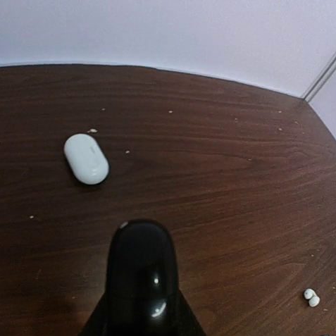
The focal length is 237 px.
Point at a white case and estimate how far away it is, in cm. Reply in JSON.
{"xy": [86, 158], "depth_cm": 25.2}
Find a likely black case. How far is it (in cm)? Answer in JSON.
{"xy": [141, 282], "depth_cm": 6.7}
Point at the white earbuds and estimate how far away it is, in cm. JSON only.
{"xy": [311, 298], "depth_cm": 23.9}
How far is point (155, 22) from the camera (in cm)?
38.4
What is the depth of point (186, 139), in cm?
34.7
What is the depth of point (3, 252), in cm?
19.5
